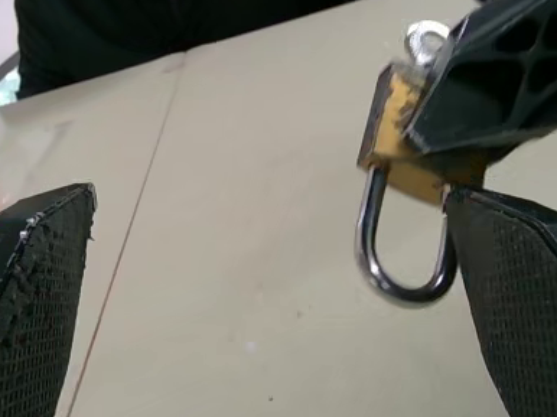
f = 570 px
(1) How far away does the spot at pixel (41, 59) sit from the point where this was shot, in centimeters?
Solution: Along the camera's viewing axis, the spot at pixel (41, 59) is 77.0 cm out.
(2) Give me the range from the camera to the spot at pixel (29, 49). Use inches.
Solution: In camera coordinates, the spot at pixel (29, 49) has a depth of 30.3 in.
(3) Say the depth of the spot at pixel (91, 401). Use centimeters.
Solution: The camera sees the spot at pixel (91, 401) at a depth of 28.9 cm.
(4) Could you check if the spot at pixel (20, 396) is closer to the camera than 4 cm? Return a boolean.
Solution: False
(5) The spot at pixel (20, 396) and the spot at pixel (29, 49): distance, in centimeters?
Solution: The vector from the spot at pixel (20, 396) to the spot at pixel (29, 49) has a length of 81.6 cm.
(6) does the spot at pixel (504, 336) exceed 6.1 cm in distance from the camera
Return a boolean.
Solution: True
